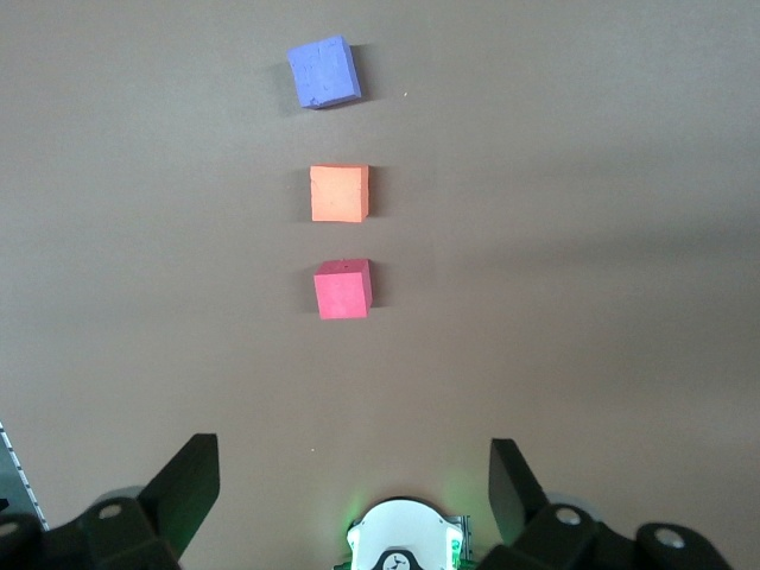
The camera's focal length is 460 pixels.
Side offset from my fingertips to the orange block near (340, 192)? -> 40 millimetres to the left
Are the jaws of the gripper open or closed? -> The jaws of the gripper are open.
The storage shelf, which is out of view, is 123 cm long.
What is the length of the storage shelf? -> The storage shelf is 123 cm long.
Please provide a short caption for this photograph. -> Coloured cubes before a robotic gripper
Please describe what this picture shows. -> The picture shows a blue, an orange and a pink cube arranged in a rough line on a plain greyish surface, with black gripper jaws and a white device with a green glow at the lower edge.
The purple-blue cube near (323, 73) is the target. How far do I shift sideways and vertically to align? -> 54 millimetres to the left, 263 millimetres up
